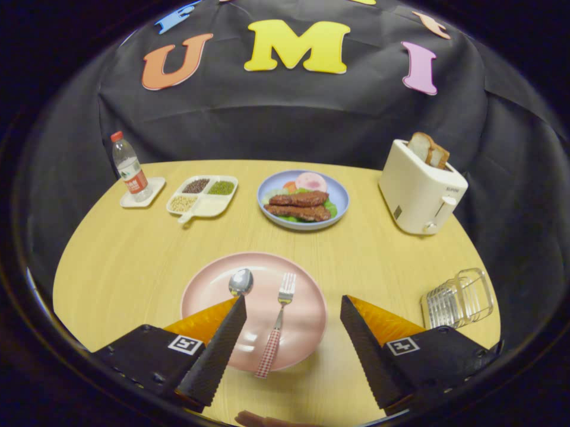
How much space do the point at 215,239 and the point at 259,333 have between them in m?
0.208

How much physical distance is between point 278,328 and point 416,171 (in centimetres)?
39.5

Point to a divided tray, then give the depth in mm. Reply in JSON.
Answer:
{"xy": [212, 207], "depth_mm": 396}

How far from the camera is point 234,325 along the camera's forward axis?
4.07 inches

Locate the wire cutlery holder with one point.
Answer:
(458, 298)

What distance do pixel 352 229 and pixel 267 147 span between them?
1.570 ft

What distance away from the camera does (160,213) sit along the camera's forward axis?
0.393 meters

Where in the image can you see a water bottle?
[130, 168]

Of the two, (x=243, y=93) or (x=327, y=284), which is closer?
(x=327, y=284)

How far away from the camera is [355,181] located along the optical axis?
1.753ft

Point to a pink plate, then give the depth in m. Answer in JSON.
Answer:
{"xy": [212, 287], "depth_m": 0.255}

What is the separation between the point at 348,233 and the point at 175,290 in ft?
1.124

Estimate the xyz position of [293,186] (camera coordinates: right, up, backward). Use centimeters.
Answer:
(2.0, 7.5, -46.1)

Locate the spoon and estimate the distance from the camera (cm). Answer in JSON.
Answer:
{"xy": [240, 281], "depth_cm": 26.3}

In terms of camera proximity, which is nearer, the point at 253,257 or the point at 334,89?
the point at 253,257

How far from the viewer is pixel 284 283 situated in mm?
268

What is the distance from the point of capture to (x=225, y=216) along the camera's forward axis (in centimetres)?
39.4

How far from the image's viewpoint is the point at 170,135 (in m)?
0.606

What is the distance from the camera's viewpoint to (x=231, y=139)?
643 millimetres

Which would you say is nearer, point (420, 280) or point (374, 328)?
point (374, 328)

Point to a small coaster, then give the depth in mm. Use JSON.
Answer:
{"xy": [143, 198], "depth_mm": 406}

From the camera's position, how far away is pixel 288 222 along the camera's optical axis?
0.344 meters

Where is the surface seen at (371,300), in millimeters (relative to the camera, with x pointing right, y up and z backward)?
(133, -157, -247)
